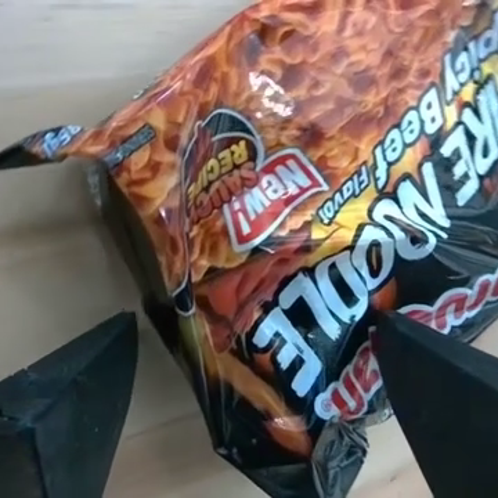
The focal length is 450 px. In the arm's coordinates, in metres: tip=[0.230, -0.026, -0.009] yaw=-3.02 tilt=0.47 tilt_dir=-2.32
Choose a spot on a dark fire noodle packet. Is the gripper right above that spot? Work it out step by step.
Dark fire noodle packet: pixel (352, 263)
Spot straight below the gripper: (258, 331)
Error right in the picture ≈ 0.010 m
Error up in the picture ≈ 0.018 m
Picture right, in the arm's axes = (cos(yaw), sin(yaw)) = (cos(-3.02), sin(-3.02)) = (-0.993, -0.121)
Picture up, in the arm's axes = (-sin(yaw), cos(yaw)) = (0.121, -0.993)
Move = error right × picture right + error up × picture up = 0.010 × (-0.993, -0.121) + 0.018 × (0.121, -0.993) = (-0.008, -0.019) m
New position = tip + move = (0.230, -0.026) + (-0.008, -0.019) = (0.222, -0.045) m
Distance to move = √((-0.008)² + (-0.019)²) = 0.021 m
Lined up (within 0.02 m)? 0.021 ≥ 0.02, so no
